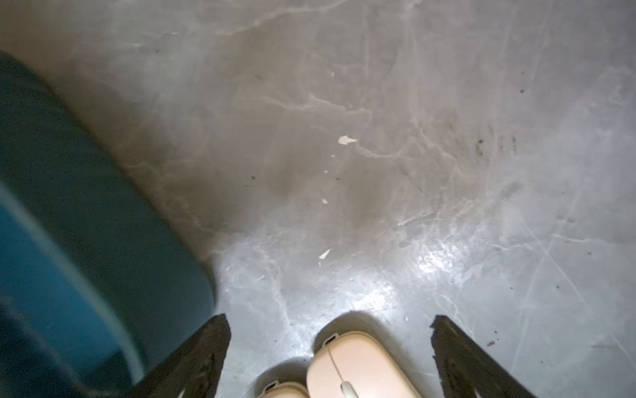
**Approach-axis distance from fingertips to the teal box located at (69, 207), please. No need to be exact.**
Measured along the approach axis, the fingertips are short of the teal box located at (69, 207) by 0.02 metres.

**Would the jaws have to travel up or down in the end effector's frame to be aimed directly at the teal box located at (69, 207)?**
To aim directly at the teal box located at (69, 207), the end effector must shift, in its own frame, up.

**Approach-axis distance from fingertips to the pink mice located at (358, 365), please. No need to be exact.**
Measured along the approach axis, the fingertips are short of the pink mice located at (358, 365) by 0.02 metres.

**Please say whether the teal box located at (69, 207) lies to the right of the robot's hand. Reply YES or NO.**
NO

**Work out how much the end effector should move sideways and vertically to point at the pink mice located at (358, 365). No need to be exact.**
You point straight at the pink mice located at (358, 365) after moving 0.02 metres right and 0.07 metres down.

